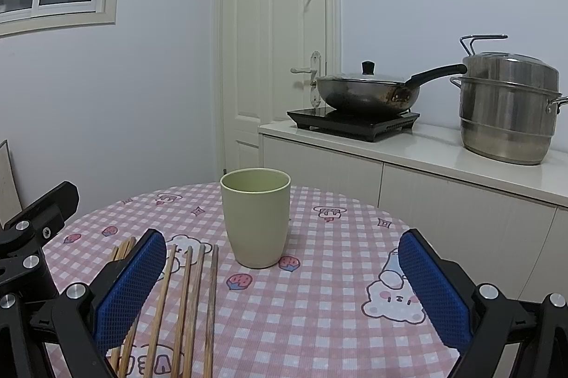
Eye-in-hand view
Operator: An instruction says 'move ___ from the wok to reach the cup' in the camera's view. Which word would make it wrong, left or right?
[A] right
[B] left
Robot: A
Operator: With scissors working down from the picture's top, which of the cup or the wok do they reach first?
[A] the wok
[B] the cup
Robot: A
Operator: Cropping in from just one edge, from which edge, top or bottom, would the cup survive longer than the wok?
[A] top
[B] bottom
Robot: A
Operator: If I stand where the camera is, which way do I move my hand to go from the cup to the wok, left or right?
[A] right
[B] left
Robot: A
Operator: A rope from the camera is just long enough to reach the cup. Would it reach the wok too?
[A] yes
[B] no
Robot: B
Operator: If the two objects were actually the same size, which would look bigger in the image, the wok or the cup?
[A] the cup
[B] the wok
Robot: A
